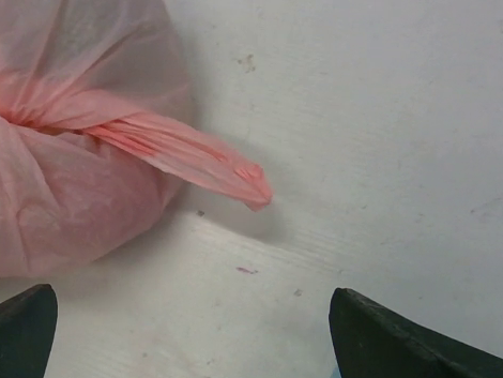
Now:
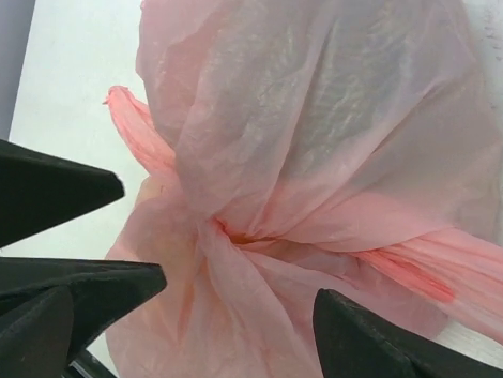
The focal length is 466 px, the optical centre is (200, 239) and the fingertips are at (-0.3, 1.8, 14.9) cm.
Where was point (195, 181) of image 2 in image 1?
out of view
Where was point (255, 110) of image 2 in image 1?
[21, 14]
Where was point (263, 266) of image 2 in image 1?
[23, 133]
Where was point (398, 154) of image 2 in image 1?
[121, 65]
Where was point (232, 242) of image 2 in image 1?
[0, 115]
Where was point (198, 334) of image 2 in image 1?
out of view
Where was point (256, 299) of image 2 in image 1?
[14, 151]
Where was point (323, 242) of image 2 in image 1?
[69, 119]
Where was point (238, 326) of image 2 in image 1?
out of view
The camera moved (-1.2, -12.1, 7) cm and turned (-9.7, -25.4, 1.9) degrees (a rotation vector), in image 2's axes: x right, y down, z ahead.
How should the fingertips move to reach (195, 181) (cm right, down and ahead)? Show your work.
In image 1: out of view, so can't triangulate
Depth ~ 20.3 cm
Right of the camera = (x - centre x) * depth / focal length = (195 - 200) * 20.3 / 466 = -0.2 cm
Down from the camera = (y - centre y) * depth / focal length = (181 - 239) * 20.3 / 466 = -2.5 cm
From the fingertips = (right, down, depth) - fingertips = (-0.2, -2.5, 20.3) - (-0.3, 1.8, 14.9) = (0.1, -4.3, 5.4) cm
Would the fingertips close on that exact spot? no
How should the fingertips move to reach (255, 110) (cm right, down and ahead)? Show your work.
In image 1: (21, 14)
Lens distortion: small
Without the rotation = (21, 14) rotated by (9.7, 25.4, -1.9) degrees = (221, -69)
Disparity in y = -69 - 110 = -179 px
Pixels from centre = -69 - 239 = -308 px
Depth = (focal length * move down - pixels from centre * move ahead) / disparity = (466 * (-12.1) - (-308) * 7) / (-179) = (-5638.6 - (-2156)) / (-179) = -3482.6 / (-179) = 19.5 cm
Right of the camera = (x - centre x) * depth / focal length = (255 - 200) * 19.5 / 466 = 2.3 cm
Down from the camera = (y - centre y) * depth / focal length = (110 - 239) * 19.5 / 466 = -5.4 cm
From the fingertips = (right, down, depth) - fingertips = (2.3, -5.4, 19.5) - (-0.3, 1.8, 14.9) = (2.6, -7.2, 4.6) cm
Would the fingertips close on that exact spot? no
